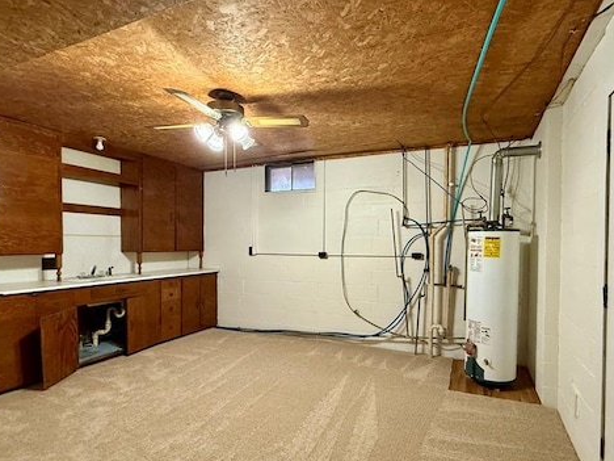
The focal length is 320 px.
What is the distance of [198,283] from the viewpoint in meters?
4.59

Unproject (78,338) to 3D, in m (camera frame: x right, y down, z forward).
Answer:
(-2.13, 1.03, 3.24)

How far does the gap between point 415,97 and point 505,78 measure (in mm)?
604

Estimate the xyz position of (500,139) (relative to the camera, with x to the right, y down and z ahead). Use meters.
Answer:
(2.05, -0.94, 3.21)

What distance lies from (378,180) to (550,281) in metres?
2.13

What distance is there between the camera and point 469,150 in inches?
125

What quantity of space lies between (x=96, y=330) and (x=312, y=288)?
8.05 feet

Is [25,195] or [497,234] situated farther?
[25,195]

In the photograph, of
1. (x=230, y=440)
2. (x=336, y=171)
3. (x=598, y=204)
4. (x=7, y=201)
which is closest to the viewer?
(x=598, y=204)

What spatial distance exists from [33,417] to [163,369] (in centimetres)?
96

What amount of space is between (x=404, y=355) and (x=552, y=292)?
174 cm

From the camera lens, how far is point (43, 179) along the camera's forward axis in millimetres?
3338

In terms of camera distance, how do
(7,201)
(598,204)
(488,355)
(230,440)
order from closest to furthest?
(598,204) → (230,440) → (488,355) → (7,201)

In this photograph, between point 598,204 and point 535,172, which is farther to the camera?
point 535,172

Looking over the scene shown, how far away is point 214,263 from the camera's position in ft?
16.3

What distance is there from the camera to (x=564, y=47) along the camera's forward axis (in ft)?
5.39

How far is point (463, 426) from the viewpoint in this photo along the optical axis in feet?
6.45

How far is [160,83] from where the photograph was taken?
2.33 m

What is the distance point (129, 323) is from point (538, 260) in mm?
4112

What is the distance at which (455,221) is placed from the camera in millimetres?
3395

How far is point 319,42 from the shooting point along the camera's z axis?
1.76 meters

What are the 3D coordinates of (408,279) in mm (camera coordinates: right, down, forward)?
(1214, 576, 3608)
